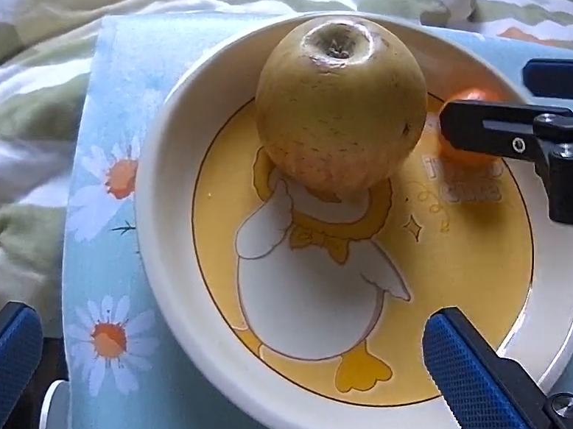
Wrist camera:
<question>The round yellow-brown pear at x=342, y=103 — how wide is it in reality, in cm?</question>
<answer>6.5 centimeters.</answer>
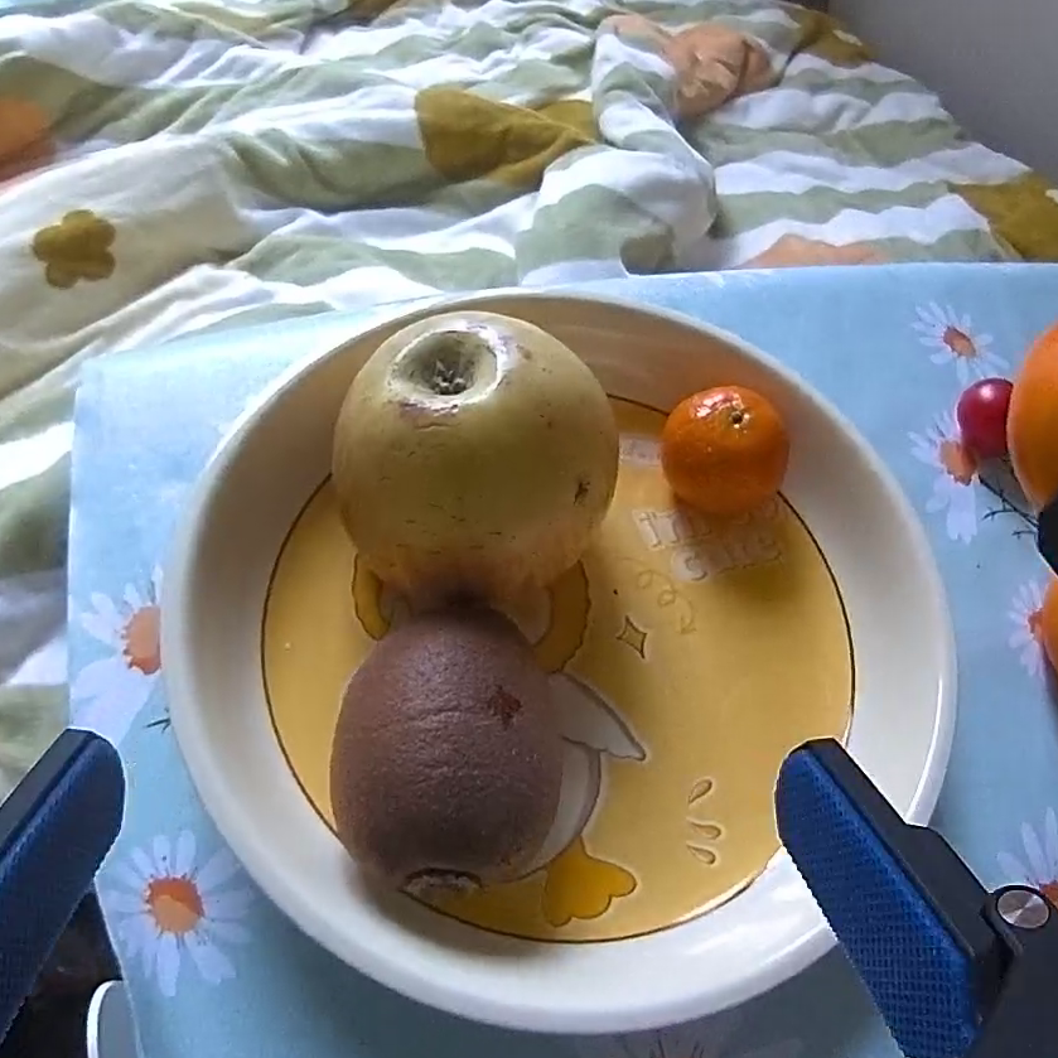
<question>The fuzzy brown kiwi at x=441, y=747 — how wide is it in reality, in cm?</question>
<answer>4.9 centimeters.</answer>
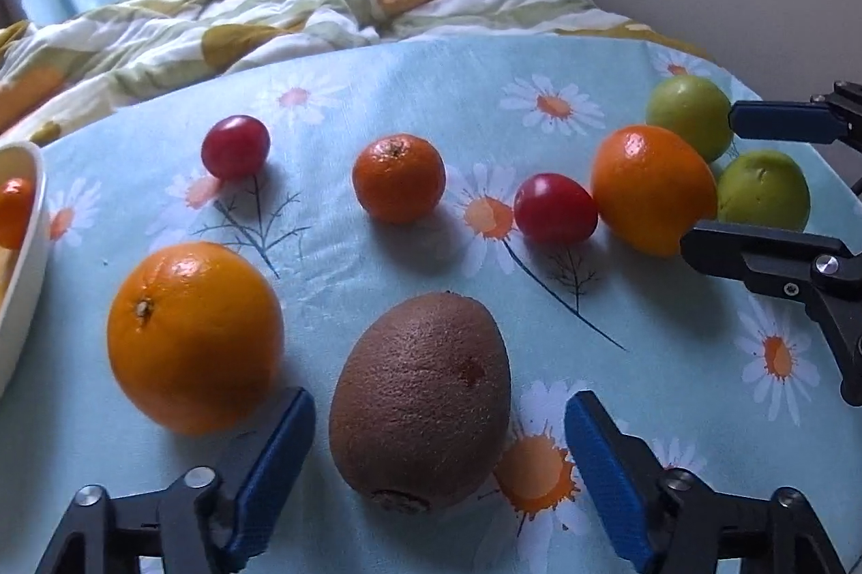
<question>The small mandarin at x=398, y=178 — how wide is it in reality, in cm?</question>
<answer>3.5 centimeters.</answer>
